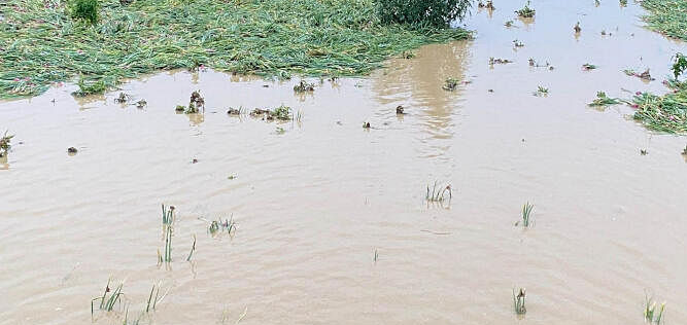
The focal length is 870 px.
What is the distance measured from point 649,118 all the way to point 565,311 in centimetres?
367

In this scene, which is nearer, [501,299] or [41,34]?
[501,299]

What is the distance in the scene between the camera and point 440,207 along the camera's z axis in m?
6.24

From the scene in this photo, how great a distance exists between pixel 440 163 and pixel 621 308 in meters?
2.47

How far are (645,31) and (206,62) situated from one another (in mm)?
6050

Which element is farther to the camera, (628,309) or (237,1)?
(237,1)

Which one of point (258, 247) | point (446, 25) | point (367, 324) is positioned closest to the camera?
point (367, 324)

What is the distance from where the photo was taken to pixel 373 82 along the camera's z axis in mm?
9343

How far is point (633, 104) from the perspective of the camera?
8384 millimetres

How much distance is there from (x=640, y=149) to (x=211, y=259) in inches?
153

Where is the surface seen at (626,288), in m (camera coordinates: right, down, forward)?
(1.70, 0.76, 5.11)

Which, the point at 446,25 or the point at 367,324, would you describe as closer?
the point at 367,324

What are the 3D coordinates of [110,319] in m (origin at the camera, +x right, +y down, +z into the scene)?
(-1.25, 0.85, 4.88)

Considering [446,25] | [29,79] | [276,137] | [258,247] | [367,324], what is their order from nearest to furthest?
[367,324] → [258,247] → [276,137] → [29,79] → [446,25]

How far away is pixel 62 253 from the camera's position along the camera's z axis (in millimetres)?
5607

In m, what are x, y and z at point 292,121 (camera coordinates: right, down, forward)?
(-0.47, -0.38, 8.08)

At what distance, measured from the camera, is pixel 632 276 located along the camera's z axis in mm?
5237

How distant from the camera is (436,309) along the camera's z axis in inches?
194

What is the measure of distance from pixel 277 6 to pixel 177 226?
687 cm

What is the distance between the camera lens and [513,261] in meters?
5.44

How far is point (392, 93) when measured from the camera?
900cm

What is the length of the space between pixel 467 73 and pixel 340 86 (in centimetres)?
153

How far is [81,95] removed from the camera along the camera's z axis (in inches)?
343
